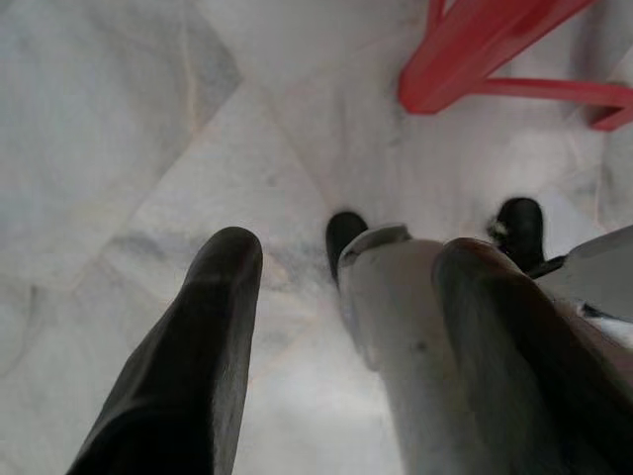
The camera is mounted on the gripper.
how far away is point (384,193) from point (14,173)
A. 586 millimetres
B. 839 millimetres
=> A. 586 millimetres
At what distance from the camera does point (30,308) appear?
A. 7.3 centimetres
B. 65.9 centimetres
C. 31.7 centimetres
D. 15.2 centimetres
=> B. 65.9 centimetres
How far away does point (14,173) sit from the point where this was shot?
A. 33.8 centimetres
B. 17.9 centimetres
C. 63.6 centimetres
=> C. 63.6 centimetres
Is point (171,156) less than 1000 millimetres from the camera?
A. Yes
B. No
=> A. Yes
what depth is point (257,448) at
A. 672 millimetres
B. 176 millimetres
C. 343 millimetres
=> A. 672 millimetres
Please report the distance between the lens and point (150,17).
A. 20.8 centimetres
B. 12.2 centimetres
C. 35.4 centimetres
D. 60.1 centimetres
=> D. 60.1 centimetres
